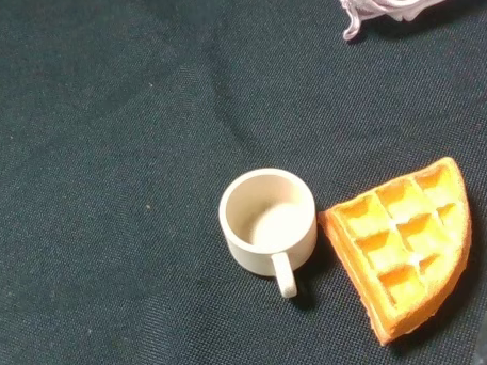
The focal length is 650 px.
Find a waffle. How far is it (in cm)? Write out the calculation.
Pixel: (400, 237)
Edges: (350, 279), (470, 220)
Size in pixels = √((470 - 350)² + (279 - 220)²) = 134 px
True size ≈ 7.0 cm
Depth = focal length × true size / size in pixels = 650 × 7.0 / 134 = 34.0 cm
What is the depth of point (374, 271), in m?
0.34
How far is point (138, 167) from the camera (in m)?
0.45
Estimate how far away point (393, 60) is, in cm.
45.5
